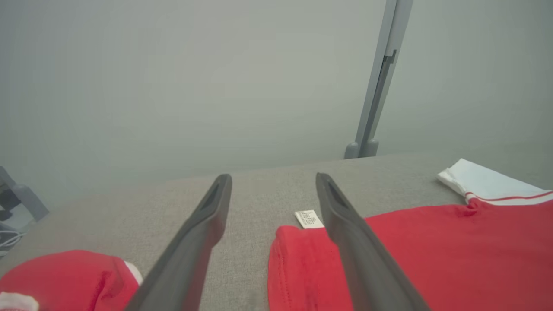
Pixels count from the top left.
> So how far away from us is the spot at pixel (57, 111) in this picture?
Somewhere near 45.2 cm.
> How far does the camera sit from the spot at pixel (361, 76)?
It's about 55.8 cm away.
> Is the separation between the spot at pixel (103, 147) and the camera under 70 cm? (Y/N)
Y
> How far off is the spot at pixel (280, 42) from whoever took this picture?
Maybe 47.4 cm.
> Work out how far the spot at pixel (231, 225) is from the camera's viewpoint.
Estimated at 25.1 cm.
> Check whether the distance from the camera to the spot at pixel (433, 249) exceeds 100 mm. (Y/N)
Y
